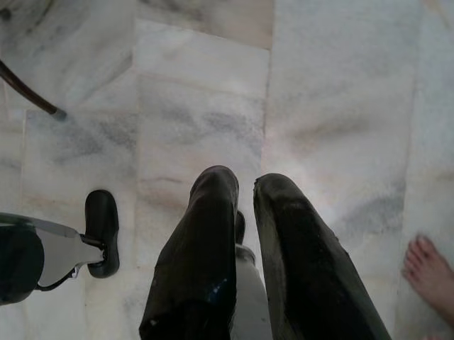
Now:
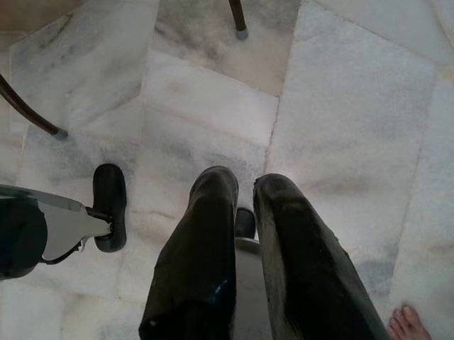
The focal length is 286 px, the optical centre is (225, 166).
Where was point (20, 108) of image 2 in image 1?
[17, 85]
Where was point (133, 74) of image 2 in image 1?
[123, 46]
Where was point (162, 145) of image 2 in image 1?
[160, 112]
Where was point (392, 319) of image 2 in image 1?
[408, 251]
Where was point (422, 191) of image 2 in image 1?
[422, 123]
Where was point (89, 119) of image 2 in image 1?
[85, 96]
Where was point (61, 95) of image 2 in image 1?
[55, 76]
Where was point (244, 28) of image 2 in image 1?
out of view
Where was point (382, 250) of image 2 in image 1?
[390, 186]
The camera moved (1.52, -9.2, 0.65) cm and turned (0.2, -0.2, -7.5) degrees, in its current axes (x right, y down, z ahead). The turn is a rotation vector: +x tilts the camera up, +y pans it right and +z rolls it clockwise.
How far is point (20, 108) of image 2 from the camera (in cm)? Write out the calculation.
Match in image 1: (17, 85)
Lens distortion: small
Corrected for the turn = (17, 85) rotated by (-0.2, 0.2, 7.5) degrees = (31, 60)
Shift in y = 60 - 108 = -48 px
Pixels from centre = 60 - 166 = -106 px
Depth = (focal length * move down - pixels from centre * move ahead) / shift = (286 * (-9.2) - (-106) * 0.65) / (-48) = (-2631.2 - (-68.9)) / (-48) = -2562.3 / (-48) = 53.4 cm
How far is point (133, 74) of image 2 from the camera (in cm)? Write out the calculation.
Match in image 1: (123, 46)
Lens distortion: small
Corrected for the turn = (123, 46) rotated by (-0.2, 0.2, 7.5) degrees = (141, 35)
Shift in y = 35 - 74 = -39 px
Pixels from centre = 35 - 166 = -131 px
Depth = (focal length * move down - pixels from centre * move ahead) / shift = (286 * (-9.2) - (-131) * 0.65) / (-39) = (-2631.2 - (-85.15)) / (-39) = -2546.05 / (-39) = 65.3 cm
